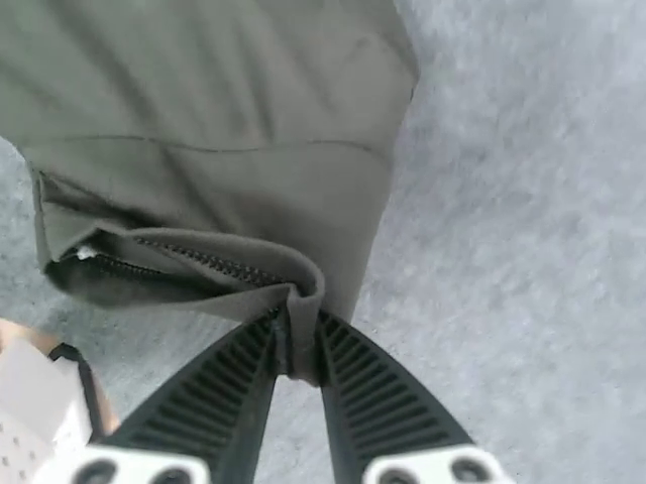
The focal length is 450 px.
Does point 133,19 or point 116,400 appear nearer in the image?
point 133,19

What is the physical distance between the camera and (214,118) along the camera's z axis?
21.0 centimetres

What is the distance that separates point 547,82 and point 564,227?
95mm

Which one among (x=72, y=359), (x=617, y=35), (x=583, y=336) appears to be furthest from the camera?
(x=583, y=336)

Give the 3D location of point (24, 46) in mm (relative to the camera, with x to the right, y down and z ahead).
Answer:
(-128, -82, 189)

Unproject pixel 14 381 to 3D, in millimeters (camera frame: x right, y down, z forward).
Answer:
(-147, 64, 210)

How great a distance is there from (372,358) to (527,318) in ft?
0.804

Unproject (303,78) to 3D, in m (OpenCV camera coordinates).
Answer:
(-0.014, -0.076, 0.210)

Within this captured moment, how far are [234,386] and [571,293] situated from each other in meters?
0.292

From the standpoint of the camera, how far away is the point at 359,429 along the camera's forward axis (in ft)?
0.288

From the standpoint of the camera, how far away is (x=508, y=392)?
33.2 centimetres

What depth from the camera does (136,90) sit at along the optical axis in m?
0.201

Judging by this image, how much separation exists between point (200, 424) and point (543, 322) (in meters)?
0.294

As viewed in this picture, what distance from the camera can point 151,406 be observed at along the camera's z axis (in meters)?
0.087

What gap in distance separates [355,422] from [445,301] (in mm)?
220

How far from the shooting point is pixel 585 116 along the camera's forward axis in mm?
284

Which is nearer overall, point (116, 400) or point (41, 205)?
point (41, 205)

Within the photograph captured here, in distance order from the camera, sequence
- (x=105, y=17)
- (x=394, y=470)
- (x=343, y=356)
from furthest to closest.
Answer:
1. (x=105, y=17)
2. (x=343, y=356)
3. (x=394, y=470)

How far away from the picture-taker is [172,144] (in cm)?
20.8

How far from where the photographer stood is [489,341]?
1.034ft

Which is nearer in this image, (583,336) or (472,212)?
(472,212)

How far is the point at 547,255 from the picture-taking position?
0.306 meters

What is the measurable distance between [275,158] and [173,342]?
4.93 inches
